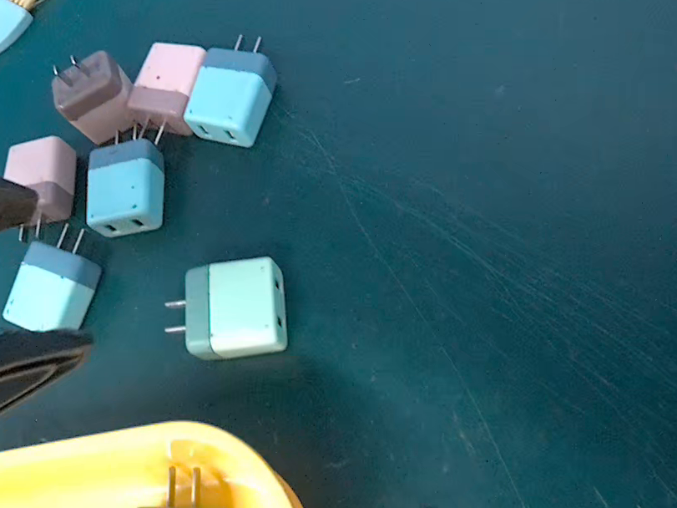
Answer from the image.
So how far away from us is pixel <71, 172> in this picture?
332 mm.

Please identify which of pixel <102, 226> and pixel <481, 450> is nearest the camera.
Pixel <481, 450>.

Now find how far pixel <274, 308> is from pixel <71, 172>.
169 mm.

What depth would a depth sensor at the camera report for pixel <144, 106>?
316 mm.

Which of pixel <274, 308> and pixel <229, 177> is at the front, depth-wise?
Pixel <274, 308>.

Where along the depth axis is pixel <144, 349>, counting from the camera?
296 mm.

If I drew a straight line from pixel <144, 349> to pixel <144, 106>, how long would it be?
133 mm.

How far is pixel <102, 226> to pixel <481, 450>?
219 mm.

